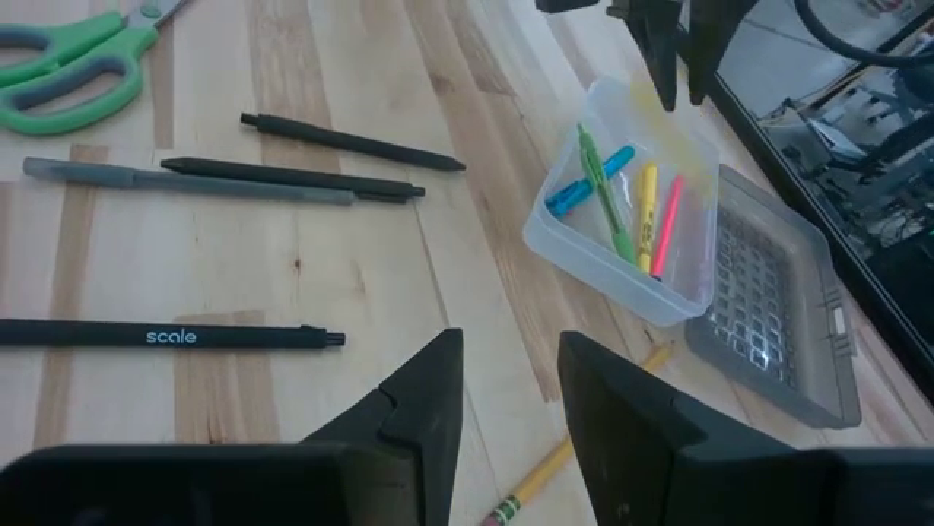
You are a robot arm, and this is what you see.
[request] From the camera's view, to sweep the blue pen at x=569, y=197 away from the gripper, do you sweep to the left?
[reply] no
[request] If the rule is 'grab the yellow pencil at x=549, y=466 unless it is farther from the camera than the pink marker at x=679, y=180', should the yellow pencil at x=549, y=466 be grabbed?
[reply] yes
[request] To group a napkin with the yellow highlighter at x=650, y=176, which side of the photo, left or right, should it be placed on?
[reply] right
